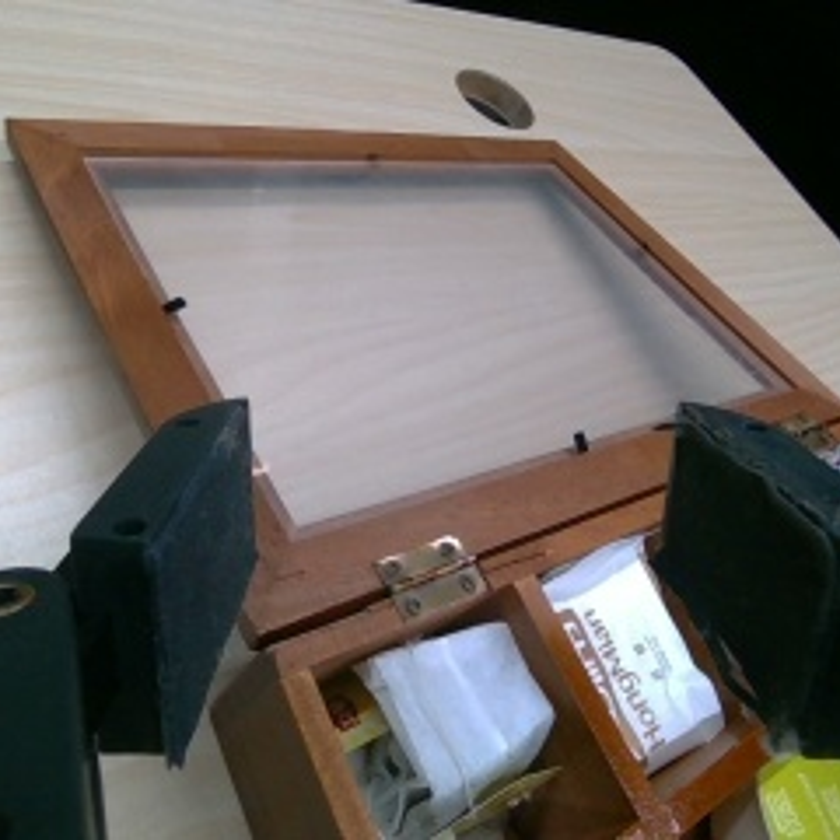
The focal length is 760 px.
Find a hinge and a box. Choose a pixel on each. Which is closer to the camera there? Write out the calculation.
Hinge: at (432, 579), depth ≈ 17.1 cm
Box: at (411, 288), depth ≈ 30.1 cm
Comparison: 17.1 < 30.1
Answer: hinge
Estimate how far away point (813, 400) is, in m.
0.29
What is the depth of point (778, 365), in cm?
30.3
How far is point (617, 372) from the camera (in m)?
0.33
